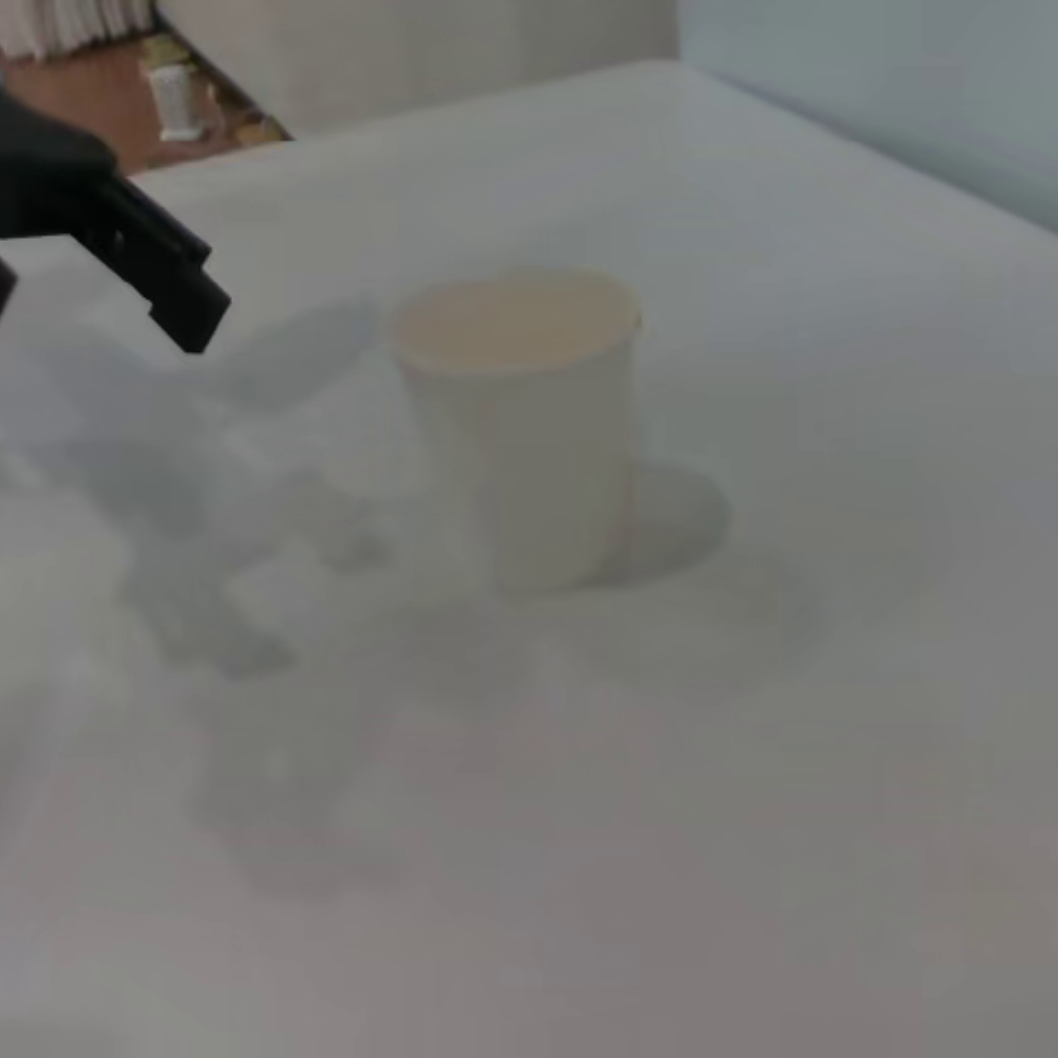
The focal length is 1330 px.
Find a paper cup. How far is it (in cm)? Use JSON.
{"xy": [521, 419], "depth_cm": 36.2}
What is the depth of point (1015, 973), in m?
0.292
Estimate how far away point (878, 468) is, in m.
0.463
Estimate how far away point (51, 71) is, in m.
3.218
